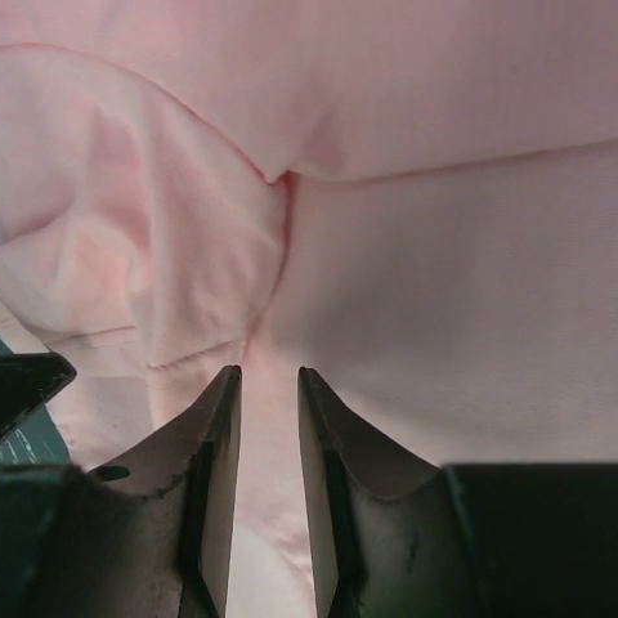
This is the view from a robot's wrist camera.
Is 3cm more than the distance from the fingertips to the pink cloth at (413, 200)?
Answer:
no
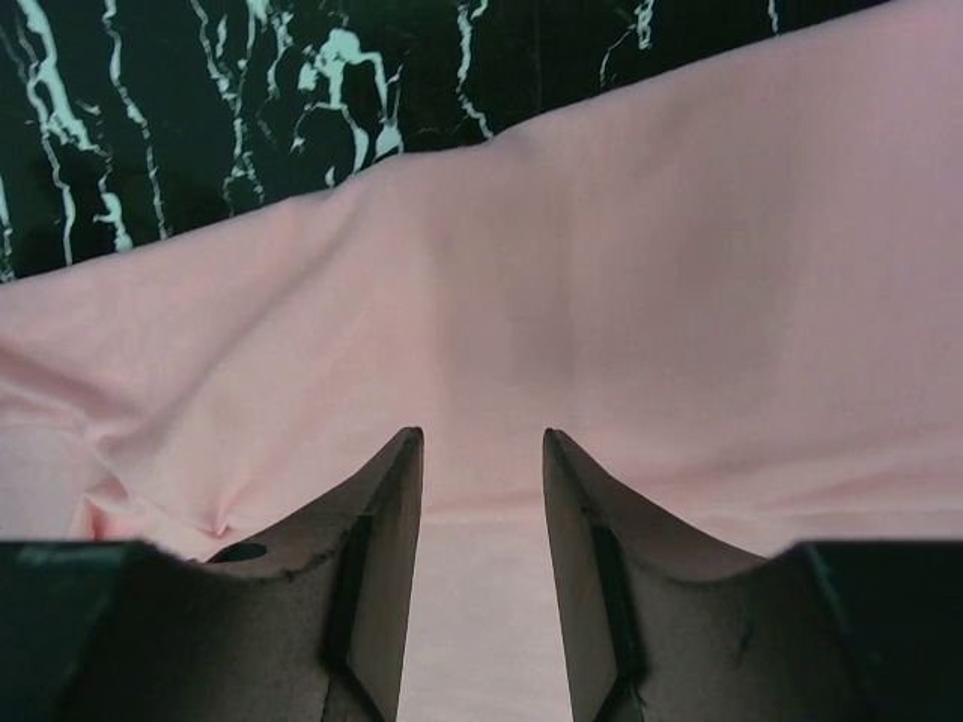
Is 18cm more than the distance from the fingertips to the pink cloth at (697, 271)?
Answer:
yes
